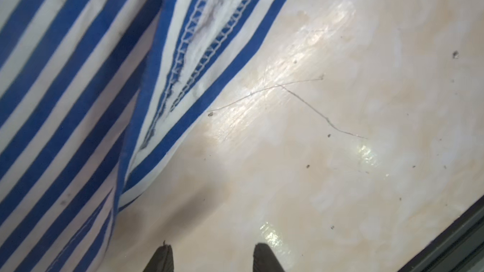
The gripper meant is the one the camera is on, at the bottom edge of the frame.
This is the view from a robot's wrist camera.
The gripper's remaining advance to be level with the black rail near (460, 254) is 2.5 inches.
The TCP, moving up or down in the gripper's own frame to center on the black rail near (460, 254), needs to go 3.2 inches down.
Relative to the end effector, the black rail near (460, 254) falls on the right.
